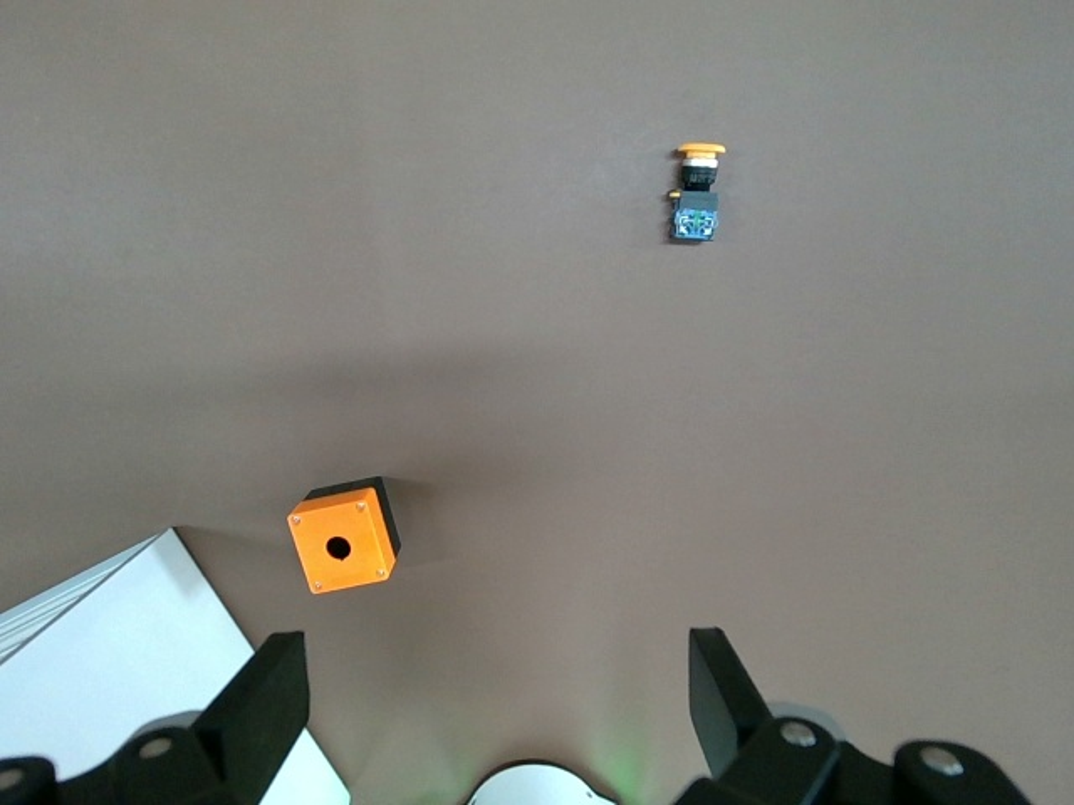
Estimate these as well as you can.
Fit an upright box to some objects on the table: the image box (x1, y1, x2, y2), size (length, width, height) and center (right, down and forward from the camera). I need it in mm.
orange black cube: [289, 476, 399, 594], [84, 80, 62], [-169, 115, 593] mm

